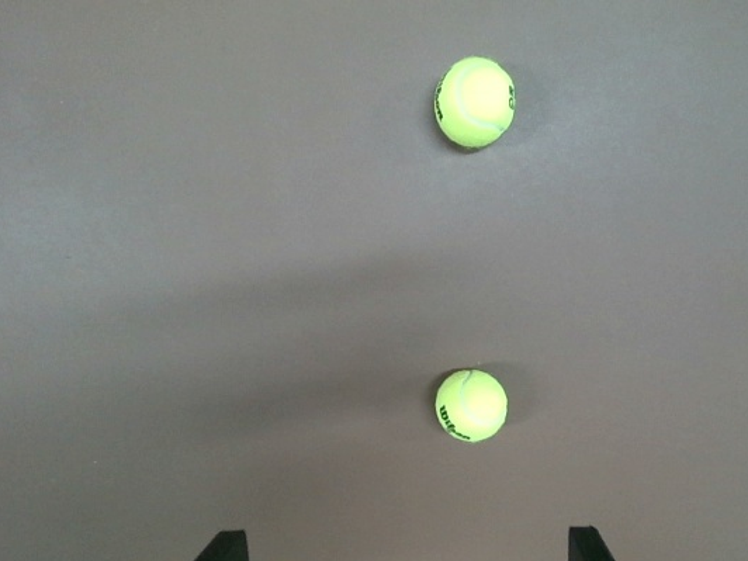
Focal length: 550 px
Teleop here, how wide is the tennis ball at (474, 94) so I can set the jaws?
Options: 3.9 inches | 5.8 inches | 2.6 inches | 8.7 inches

2.6 inches

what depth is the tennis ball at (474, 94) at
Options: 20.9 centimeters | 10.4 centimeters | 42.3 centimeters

42.3 centimeters

